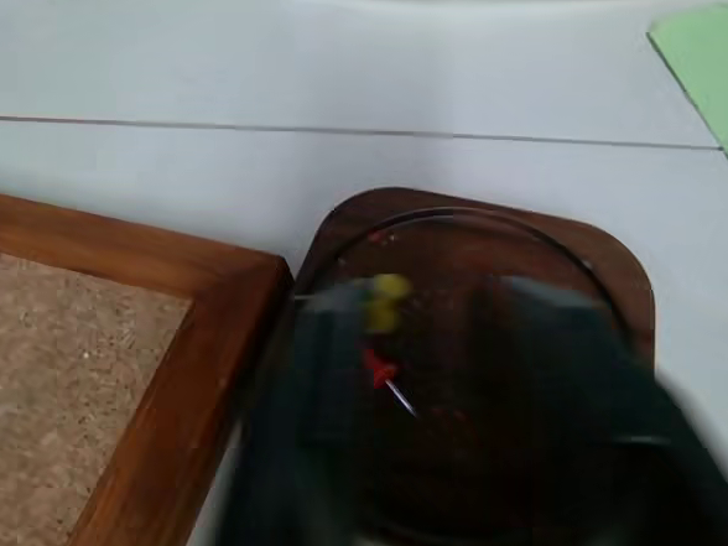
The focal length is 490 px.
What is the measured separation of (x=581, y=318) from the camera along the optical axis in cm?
7.8

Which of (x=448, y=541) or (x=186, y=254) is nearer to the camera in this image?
(x=448, y=541)

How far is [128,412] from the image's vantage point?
0.115 m

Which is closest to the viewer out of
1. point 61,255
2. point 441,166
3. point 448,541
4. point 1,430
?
point 448,541

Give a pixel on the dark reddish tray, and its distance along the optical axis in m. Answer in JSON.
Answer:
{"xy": [622, 285], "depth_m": 0.121}

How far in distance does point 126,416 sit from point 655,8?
0.250 m

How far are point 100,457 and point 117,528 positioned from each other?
1.7 cm

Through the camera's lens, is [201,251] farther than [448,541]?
Yes

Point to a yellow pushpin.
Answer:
(386, 300)

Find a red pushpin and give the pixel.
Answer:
(380, 372)

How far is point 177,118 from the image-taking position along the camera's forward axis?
178mm

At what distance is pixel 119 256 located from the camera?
0.138m

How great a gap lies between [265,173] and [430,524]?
11.5cm

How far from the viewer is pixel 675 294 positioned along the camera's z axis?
0.425 feet

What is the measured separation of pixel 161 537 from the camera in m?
0.100

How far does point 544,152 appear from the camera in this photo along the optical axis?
0.164 metres

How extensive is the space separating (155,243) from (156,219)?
0.014 m

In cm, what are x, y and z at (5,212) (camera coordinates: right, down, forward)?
(-11.0, -1.9, 14.8)

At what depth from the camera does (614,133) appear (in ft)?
0.551

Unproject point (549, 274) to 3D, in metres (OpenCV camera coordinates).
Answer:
(0.044, 0.000, 0.116)
